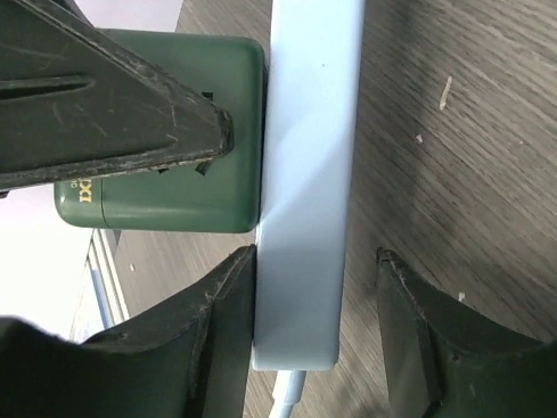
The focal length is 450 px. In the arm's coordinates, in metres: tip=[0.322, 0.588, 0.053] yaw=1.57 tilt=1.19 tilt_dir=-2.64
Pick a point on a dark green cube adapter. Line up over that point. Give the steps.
Dark green cube adapter: pixel (189, 198)
Where the gripper would land: (382, 256)
Gap right in the picture ≈ -0.005 m
Gap up in the picture ≈ 0.018 m
Picture right, in the arm's axes = (cos(yaw), sin(yaw)) = (cos(1.57), sin(1.57)) = (0.001, 1.000)
Picture up, in the arm's axes = (-sin(yaw), cos(yaw)) = (-1.000, 0.001)
Move = gap right × picture right + gap up × picture up = -0.005 × (0.001, 1.000) + 0.018 × (-1.000, 0.001) = (-0.018, -0.005) m
Target = tip + move = (0.322, 0.588) + (-0.018, -0.005) = (0.304, 0.583) m
Length of the move = √((-0.018)² + (-0.005)²) = 0.019 m
Lined up already (within 0.02 m)? 0.019 < 0.02, so yes
